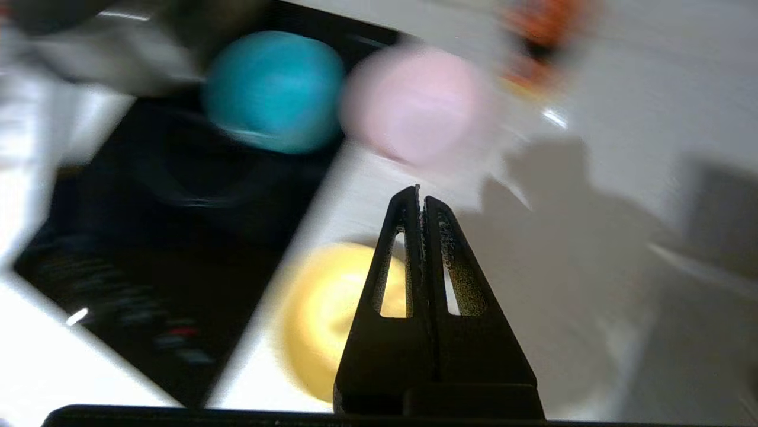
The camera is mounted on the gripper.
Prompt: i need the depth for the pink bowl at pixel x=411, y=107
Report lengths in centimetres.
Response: Somewhere near 39.9 centimetres.

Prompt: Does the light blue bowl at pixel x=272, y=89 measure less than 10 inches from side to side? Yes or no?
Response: yes

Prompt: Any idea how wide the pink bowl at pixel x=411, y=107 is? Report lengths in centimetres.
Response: That'd be about 14.0 centimetres.

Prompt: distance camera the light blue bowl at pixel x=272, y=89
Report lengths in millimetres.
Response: The camera is 401 millimetres from the light blue bowl at pixel x=272, y=89.

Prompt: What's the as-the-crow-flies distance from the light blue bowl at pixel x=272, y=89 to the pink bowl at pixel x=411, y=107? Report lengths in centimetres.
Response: My estimate is 14.6 centimetres.

